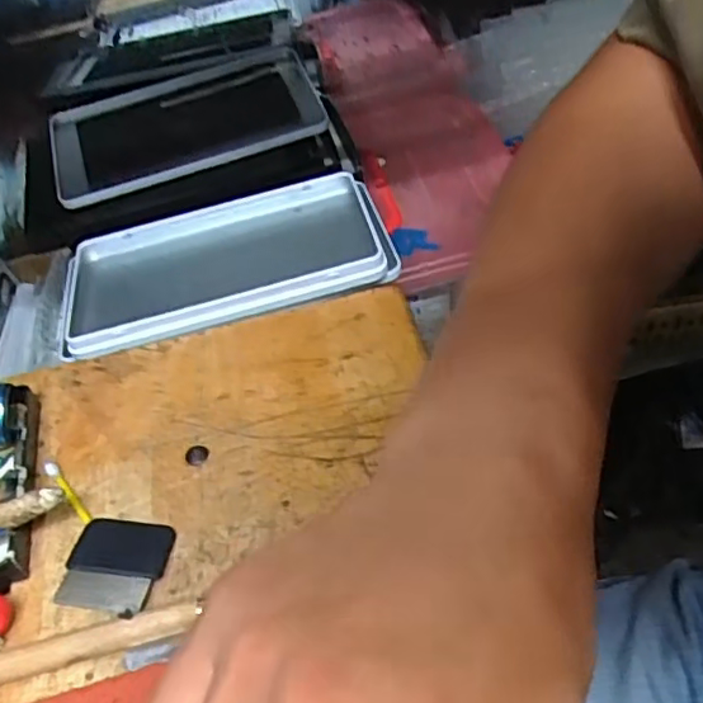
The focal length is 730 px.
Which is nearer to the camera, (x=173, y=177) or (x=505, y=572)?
(x=505, y=572)

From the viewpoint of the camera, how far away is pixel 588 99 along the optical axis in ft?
0.95

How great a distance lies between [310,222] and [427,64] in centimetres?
20.8

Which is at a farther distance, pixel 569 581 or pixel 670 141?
pixel 670 141

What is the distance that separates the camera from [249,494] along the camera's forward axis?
1.029ft

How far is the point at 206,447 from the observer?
13.19 inches

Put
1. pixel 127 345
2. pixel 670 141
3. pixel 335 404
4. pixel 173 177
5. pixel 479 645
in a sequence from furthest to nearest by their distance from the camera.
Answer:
1. pixel 173 177
2. pixel 127 345
3. pixel 335 404
4. pixel 670 141
5. pixel 479 645

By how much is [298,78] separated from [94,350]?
0.24 metres

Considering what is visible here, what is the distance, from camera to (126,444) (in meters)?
0.34

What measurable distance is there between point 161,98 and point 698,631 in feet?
1.49

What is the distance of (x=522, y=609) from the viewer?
0.528ft

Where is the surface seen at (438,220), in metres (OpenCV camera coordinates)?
(0.057, -0.086, 0.481)

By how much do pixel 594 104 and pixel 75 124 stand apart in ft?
1.14

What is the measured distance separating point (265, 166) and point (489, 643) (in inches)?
14.25

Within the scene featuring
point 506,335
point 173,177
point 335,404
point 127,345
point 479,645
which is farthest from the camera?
point 173,177

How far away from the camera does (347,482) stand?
12.26 inches

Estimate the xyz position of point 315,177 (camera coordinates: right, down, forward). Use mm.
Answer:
(-22, -107, 450)

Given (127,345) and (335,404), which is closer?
(335,404)

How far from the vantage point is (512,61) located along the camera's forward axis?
1.773ft

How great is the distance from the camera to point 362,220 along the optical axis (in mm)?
462

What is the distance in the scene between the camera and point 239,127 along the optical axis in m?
0.48

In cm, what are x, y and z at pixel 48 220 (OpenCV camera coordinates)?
(-18.7, -8.1, 45.3)

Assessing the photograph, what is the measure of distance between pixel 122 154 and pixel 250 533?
0.28 metres
